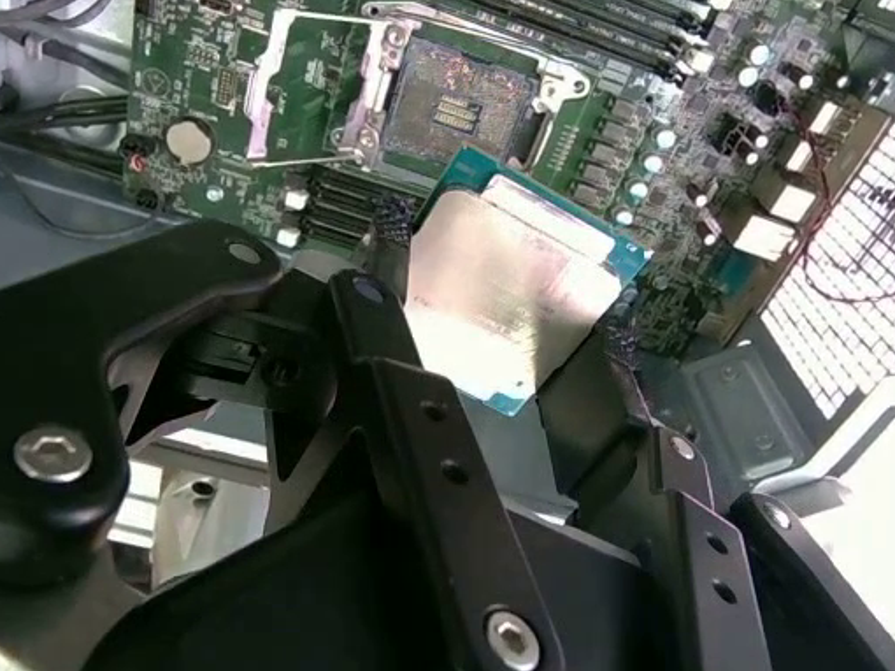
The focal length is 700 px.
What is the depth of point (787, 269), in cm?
31.6
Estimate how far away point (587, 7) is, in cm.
28.4
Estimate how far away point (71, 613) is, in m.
0.063
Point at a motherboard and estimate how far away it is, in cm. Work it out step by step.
Location: (318, 69)
Opposite edges: (125, 142), (795, 142)
Size in the image = 795 - 125 = 670 px
Actual size ≈ 30.5 cm
Distance = focal length · actual size / size in the image = 700 · 30.5 / 670 = 31.9 cm
